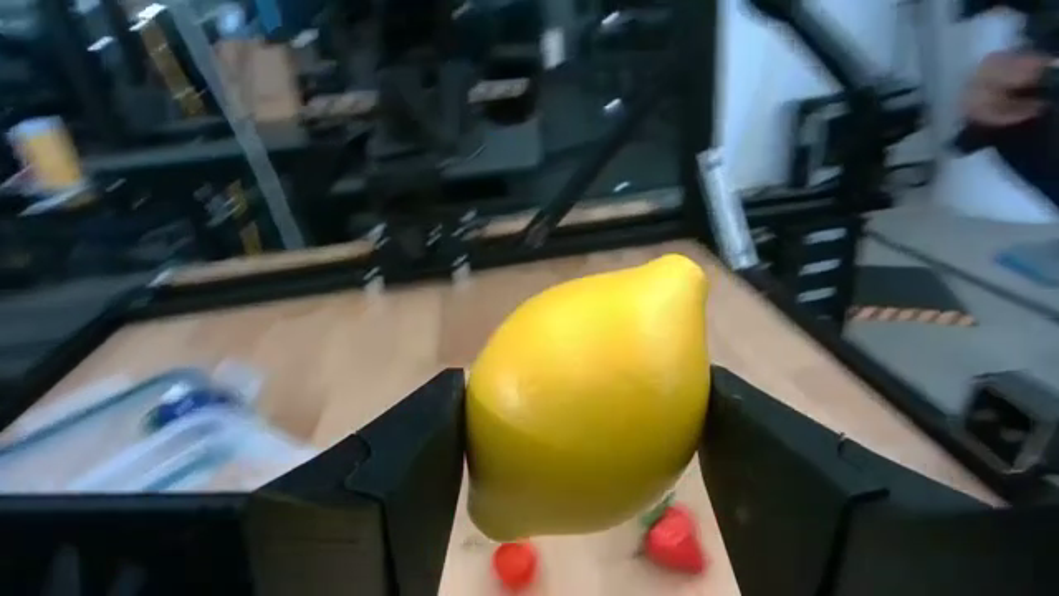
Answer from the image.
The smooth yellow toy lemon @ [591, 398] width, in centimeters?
4.1 cm or so.
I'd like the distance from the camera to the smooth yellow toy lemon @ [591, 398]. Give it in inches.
The camera is 3.3 in from the smooth yellow toy lemon @ [591, 398].
